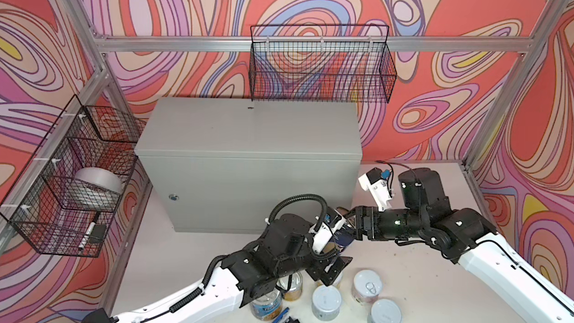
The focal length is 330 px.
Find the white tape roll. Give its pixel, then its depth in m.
(91, 186), 0.698 m
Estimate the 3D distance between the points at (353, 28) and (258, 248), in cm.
69.7
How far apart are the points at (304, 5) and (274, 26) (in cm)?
9.9
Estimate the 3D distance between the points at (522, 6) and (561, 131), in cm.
34.6
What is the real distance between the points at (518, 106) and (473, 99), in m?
0.131
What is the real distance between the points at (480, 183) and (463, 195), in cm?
12.4
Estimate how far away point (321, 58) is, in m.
0.998
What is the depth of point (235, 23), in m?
0.911
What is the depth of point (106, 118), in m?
0.964
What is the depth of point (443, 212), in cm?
57.9
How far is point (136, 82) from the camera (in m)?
1.020
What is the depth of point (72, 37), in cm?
85.5
